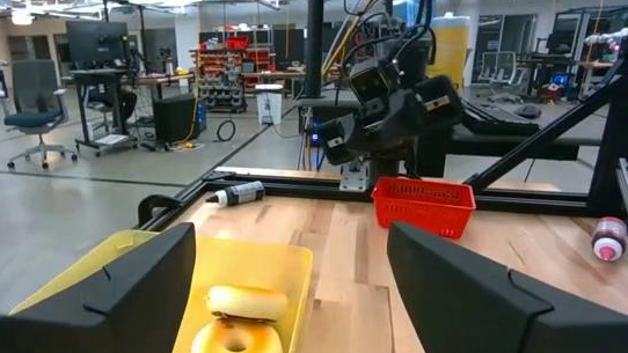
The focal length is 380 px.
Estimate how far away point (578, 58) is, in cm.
460.6
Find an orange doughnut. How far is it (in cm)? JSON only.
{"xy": [238, 340], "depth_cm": 34.5}
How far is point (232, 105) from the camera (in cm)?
568.7
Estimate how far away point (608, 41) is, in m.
4.276
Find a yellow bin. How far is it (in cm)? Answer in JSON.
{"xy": [263, 265], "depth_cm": 45.2}
